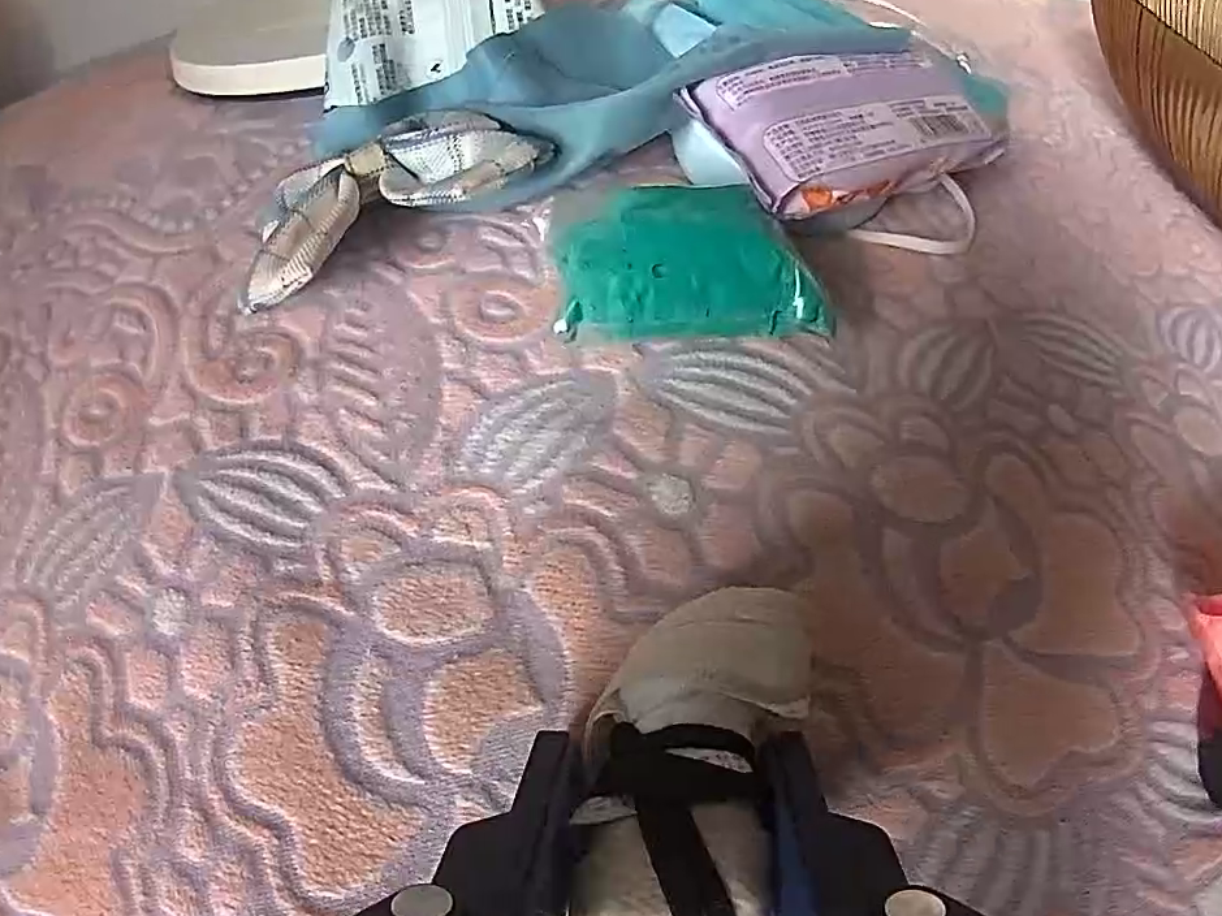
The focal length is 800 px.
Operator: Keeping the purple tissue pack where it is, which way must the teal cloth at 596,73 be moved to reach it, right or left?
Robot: right
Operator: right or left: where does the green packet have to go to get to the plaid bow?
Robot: left
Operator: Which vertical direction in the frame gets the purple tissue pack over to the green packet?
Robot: down
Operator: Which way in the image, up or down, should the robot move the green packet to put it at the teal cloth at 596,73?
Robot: up
